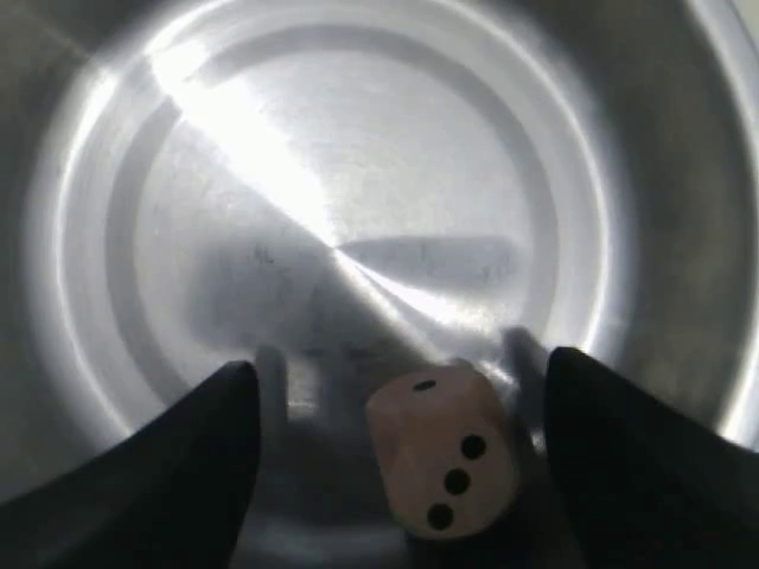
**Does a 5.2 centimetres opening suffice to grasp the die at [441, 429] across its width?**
yes

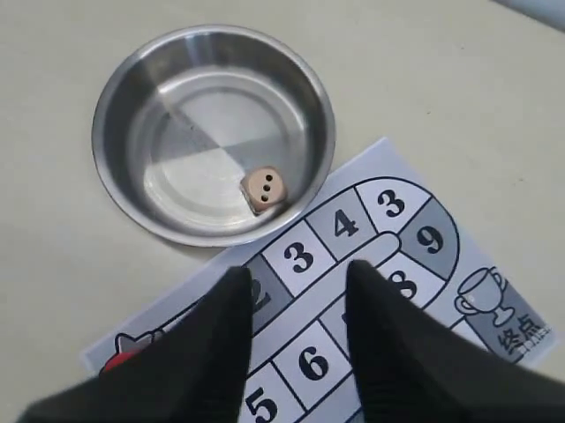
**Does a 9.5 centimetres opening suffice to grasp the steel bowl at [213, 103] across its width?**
no

